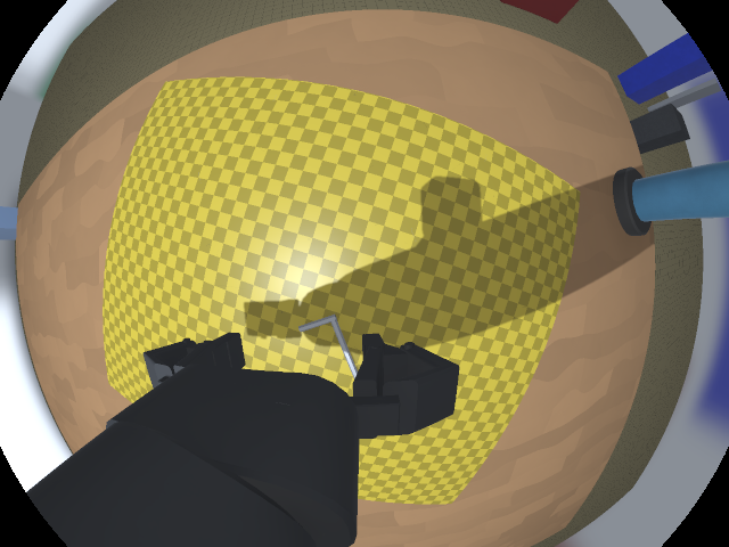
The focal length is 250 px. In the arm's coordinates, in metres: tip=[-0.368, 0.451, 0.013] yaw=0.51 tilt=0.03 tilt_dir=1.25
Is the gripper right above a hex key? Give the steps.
Hex key: pixel (338, 335)
Where the gripper would land: (314, 327)
Offset right in the image ≈ 0.019 m
Offset up in the image ≈ -0.007 m
Image right, in the arm's axes = (cos(yaw), sin(yaw)) = (cos(0.51), sin(0.51)) = (0.873, 0.488)
Image up, in the arm's axes = (-sin(yaw), cos(yaw)) = (-0.488, 0.873)
Move = offset right · image right + offset up · image up = 0.019 · (0.873, 0.488) + (-0.007) · (-0.488, 0.873) = (0.020, 0.003) m
Goal = tip + move = (-0.368, 0.451) + (0.020, 0.003) = (-0.348, 0.454) m
Distance to move = √(0.020² + 0.003²) = 0.02022 m
Lined up (within 0.02 m)? 0.02022 ≥ 0.02, so no
